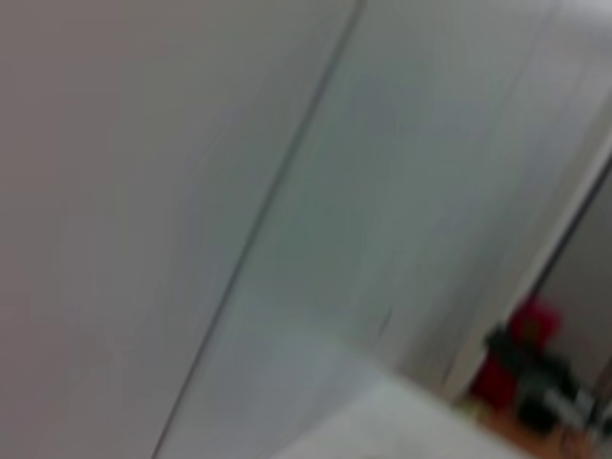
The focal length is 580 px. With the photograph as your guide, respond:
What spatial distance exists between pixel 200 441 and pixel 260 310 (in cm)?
11.1

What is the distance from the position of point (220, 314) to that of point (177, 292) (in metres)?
0.062

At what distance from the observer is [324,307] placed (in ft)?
1.784

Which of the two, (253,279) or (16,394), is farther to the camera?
(253,279)

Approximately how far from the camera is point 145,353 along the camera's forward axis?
0.333m

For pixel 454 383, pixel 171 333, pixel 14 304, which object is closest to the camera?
pixel 14 304

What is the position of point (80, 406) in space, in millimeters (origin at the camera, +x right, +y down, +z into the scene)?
(-113, 91, 305)

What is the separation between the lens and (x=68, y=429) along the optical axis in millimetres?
311

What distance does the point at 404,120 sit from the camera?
50.8cm

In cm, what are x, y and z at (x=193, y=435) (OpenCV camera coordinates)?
(-7.8, 15.0, 43.2)

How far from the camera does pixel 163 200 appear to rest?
294 millimetres

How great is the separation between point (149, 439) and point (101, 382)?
8.6cm

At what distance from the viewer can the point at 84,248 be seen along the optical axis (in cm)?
26.5

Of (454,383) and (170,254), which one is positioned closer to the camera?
(170,254)

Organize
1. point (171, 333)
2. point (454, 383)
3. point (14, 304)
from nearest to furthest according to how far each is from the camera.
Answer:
1. point (14, 304)
2. point (171, 333)
3. point (454, 383)

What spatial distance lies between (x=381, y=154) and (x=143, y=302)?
0.260 meters

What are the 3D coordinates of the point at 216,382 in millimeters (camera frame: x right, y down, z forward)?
(-60, 109, 423)

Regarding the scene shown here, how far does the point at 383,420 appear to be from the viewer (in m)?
0.869

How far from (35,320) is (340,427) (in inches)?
23.40

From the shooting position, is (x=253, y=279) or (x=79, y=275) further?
(x=253, y=279)

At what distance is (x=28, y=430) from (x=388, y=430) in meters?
0.648

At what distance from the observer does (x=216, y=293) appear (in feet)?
1.236

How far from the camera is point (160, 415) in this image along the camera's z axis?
376 millimetres
